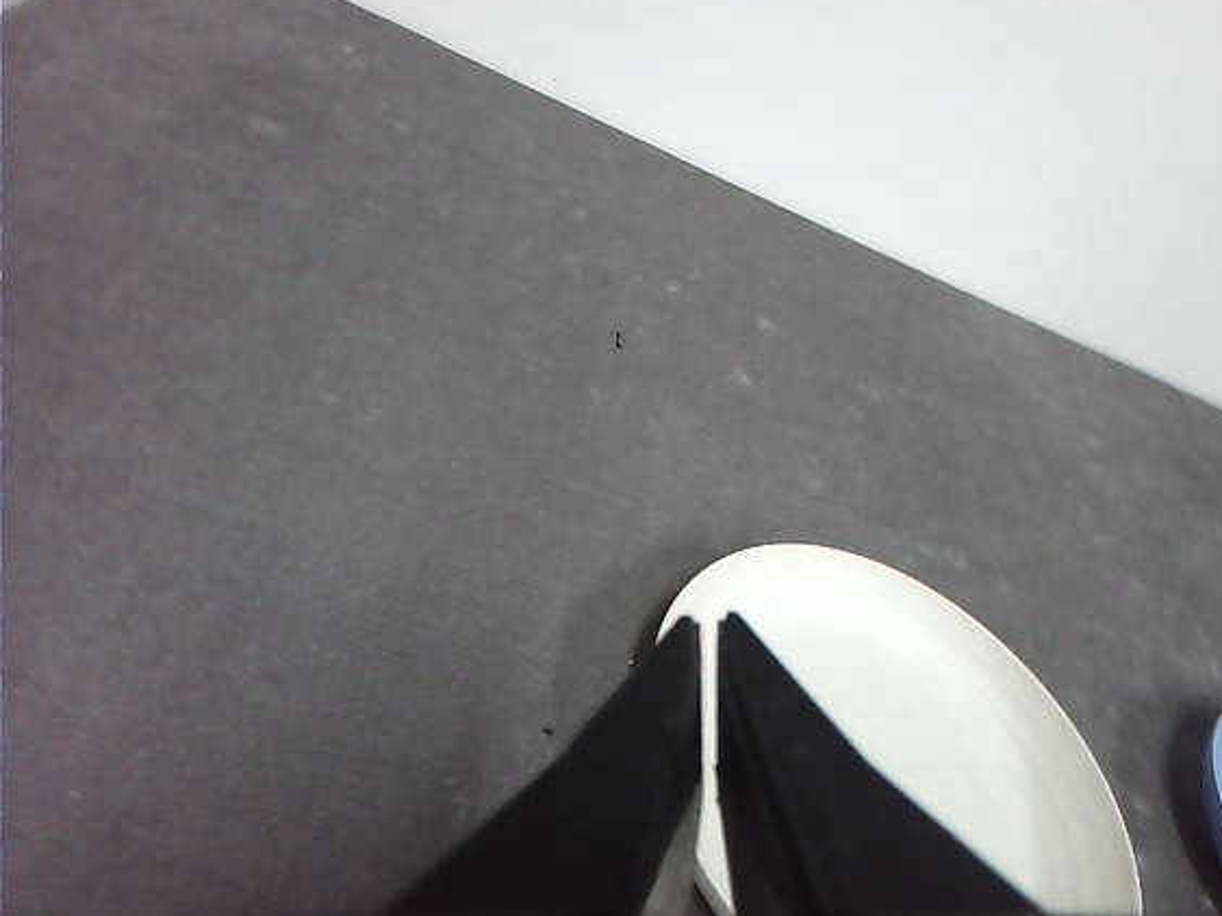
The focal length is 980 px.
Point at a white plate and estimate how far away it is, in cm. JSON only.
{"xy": [919, 687], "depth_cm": 42.3}
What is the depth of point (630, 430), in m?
0.475
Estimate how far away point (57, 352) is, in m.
0.355
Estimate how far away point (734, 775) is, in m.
0.101
